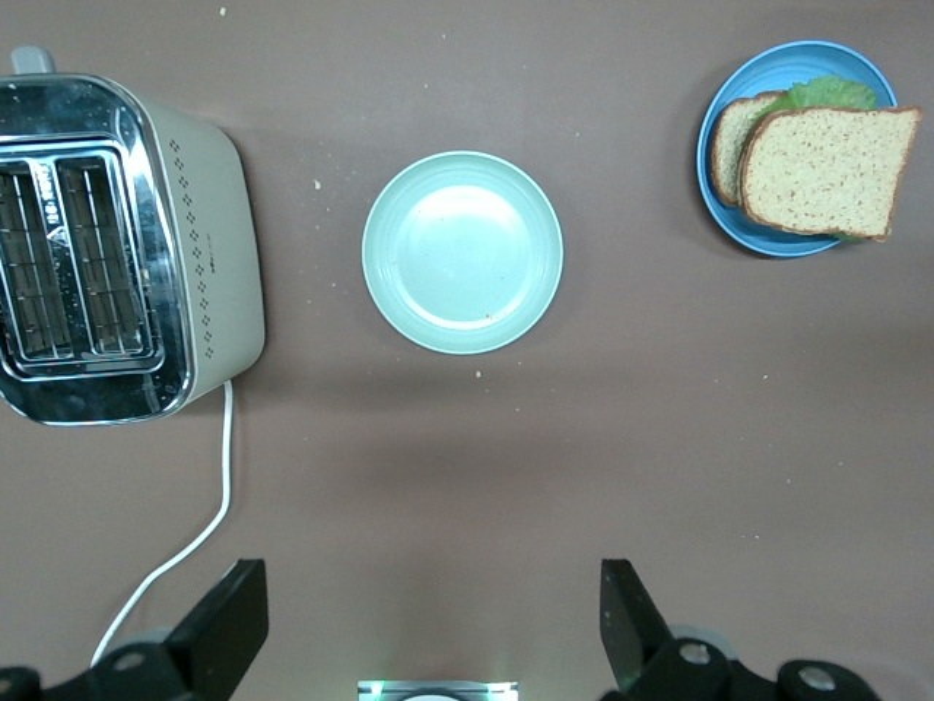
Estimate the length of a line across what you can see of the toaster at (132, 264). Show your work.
Actual span ≈ 23.5 cm
Endpoints: (132, 94), (132, 421)
Apparent span = 421 − 94 = 327 px
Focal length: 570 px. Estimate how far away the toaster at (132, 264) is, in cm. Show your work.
Distance = focal length × actual span / apparent span = 570 × 23.5 / 327 = 41.0 cm
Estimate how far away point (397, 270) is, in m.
0.577
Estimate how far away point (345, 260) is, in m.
0.583
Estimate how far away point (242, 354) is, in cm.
53.0
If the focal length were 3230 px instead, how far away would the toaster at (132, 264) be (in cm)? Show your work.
Distance = focal length × actual span / apparent span = 3230 × 23.5 / 327 = 232.1 cm
